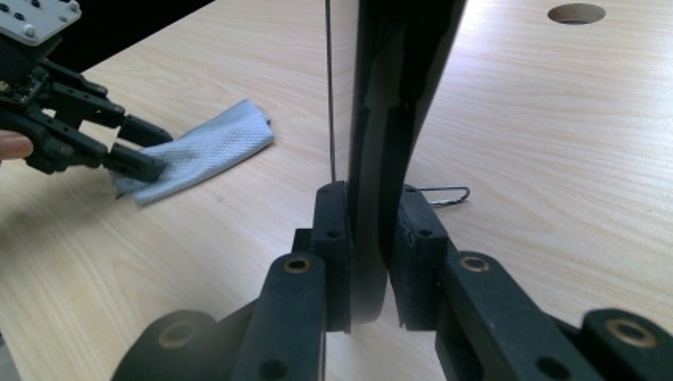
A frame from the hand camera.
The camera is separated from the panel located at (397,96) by 6.1 cm.
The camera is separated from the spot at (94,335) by 20.3 cm.
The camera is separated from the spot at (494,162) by 23.6 cm.
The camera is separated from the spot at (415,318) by 8.0 cm.
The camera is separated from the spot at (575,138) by 23.6 cm.
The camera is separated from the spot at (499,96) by 28.3 cm.
